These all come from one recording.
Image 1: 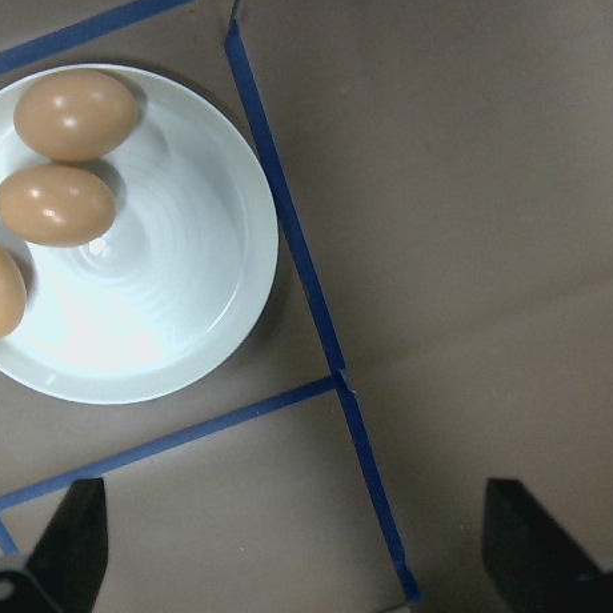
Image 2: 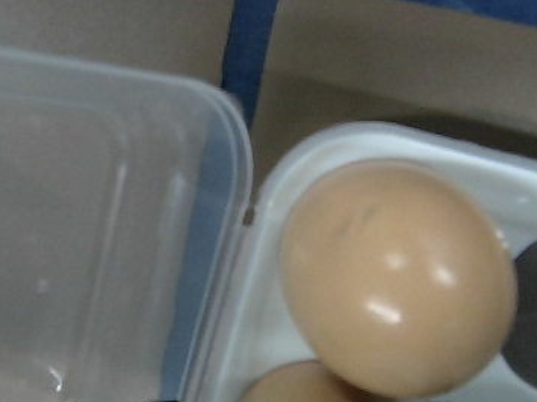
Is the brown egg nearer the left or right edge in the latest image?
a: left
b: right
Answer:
b: right
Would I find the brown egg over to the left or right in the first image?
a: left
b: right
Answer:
a: left
